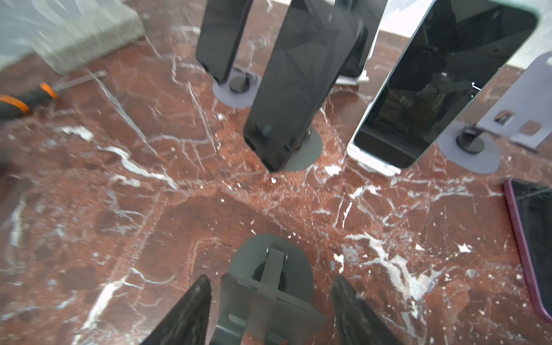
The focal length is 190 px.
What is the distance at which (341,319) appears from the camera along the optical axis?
0.082m

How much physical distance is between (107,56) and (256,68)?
10.41 inches

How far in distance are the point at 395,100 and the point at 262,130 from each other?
5.64 inches

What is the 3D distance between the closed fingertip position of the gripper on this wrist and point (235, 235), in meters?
0.121

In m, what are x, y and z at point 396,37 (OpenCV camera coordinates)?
(0.267, -0.267, 0.406)

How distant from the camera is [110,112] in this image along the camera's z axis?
0.931 ft

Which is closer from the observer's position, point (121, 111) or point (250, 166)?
point (250, 166)

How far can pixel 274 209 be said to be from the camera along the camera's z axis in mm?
224

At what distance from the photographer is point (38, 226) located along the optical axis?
20.7 centimetres

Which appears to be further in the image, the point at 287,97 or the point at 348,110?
the point at 348,110

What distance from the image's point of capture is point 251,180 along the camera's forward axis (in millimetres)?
240

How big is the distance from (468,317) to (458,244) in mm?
65

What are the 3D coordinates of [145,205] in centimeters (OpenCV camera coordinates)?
(-14.0, 3.4, 22.1)

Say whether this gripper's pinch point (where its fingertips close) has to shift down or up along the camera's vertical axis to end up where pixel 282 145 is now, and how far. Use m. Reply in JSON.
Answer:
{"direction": "up", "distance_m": 0.078}

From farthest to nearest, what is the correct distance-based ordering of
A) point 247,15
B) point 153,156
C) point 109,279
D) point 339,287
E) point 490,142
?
point 490,142 → point 153,156 → point 247,15 → point 109,279 → point 339,287

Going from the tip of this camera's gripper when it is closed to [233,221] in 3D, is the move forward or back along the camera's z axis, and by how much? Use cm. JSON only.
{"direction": "forward", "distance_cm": 12.2}

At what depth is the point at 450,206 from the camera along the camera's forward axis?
0.762 ft

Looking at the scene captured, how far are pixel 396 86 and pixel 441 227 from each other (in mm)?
157

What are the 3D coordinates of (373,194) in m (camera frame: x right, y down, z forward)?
(0.127, 0.024, 0.236)

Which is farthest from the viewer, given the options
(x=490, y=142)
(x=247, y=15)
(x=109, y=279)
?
(x=490, y=142)

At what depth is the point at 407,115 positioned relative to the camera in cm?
20.3

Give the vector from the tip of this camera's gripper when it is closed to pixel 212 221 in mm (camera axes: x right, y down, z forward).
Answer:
(-61, -1, 121)

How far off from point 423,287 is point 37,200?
0.422m

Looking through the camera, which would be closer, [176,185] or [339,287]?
[339,287]

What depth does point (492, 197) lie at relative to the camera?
240 millimetres

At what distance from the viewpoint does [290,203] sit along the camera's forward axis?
227 millimetres

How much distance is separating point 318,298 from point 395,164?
0.168 metres
